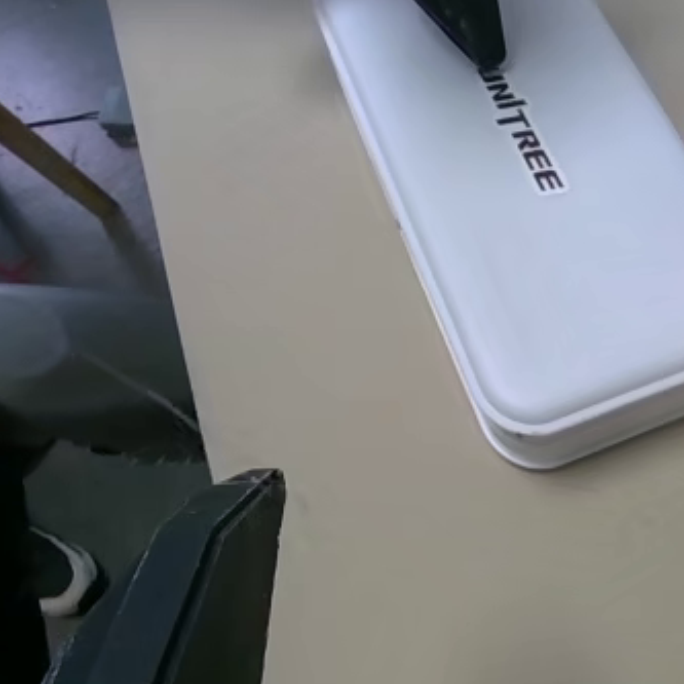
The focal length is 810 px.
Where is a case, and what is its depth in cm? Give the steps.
Location: (570, 226)
Opposite edges: (403, 235), (671, 124)
Size in the image = √((671 − 403)² + (235 − 124)²) = 290 px
Physical size ≈ 8.8 cm
Distance from the camera = focal length × physical size ÷ size in the image = 810 × 8.8 ÷ 290 = 24.6 cm
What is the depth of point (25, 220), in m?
1.256
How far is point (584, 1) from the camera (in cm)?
26.6
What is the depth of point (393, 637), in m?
0.224
